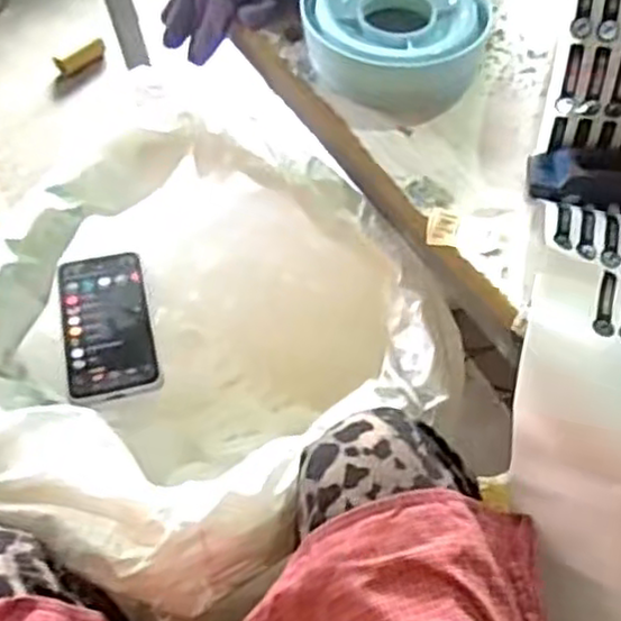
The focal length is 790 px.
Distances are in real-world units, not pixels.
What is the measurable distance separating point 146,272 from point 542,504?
42.9 centimetres

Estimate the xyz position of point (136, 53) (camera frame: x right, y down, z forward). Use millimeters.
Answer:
(-246, -376, 1223)

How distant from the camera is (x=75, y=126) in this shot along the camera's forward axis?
155.8 centimetres

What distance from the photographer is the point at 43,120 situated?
1.554 metres

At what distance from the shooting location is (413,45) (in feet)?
2.154

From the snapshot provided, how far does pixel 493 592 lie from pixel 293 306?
35.4cm

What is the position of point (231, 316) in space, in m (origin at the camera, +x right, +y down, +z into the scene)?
(-0.068, 0.006, 0.745)

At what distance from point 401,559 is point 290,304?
12.97 inches

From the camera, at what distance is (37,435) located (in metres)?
0.577

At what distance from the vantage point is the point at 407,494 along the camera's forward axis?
1.606ft

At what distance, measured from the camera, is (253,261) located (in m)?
0.778

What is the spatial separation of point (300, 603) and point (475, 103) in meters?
0.418

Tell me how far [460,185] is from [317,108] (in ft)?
0.500

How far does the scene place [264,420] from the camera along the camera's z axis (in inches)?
27.52

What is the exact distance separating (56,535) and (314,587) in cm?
18.7

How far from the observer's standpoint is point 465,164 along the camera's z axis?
0.615 meters

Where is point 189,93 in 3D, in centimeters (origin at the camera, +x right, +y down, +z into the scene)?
(-21.8, -40.7, 155.1)

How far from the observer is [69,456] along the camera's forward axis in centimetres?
57.1
